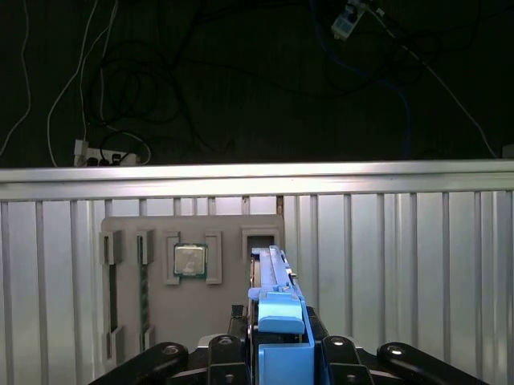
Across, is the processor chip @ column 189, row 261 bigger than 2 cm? Yes.
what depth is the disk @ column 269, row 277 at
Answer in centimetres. 17.6
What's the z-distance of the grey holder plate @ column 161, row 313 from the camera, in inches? 14.1
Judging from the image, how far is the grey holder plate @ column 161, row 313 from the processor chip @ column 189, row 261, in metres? 0.072
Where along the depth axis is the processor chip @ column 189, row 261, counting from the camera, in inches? 13.7
